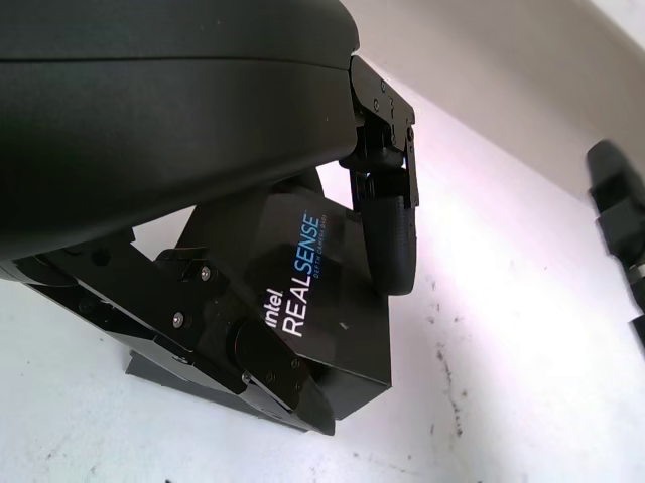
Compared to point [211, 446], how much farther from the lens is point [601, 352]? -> About 20.3 centimeters
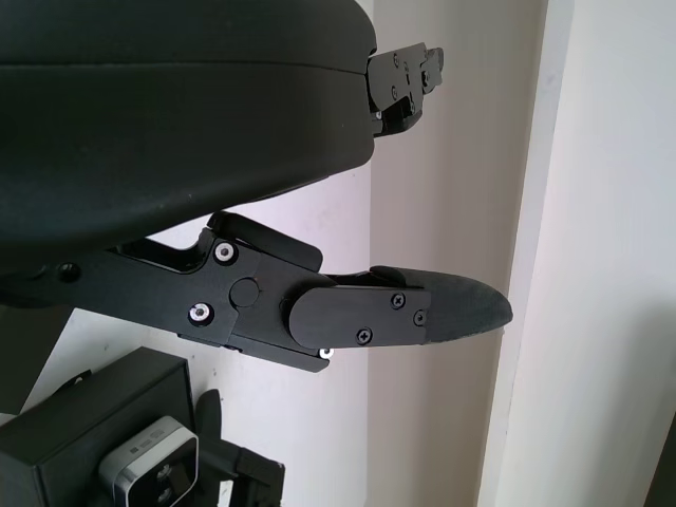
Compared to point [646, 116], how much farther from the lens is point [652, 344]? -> About 8.8 centimeters
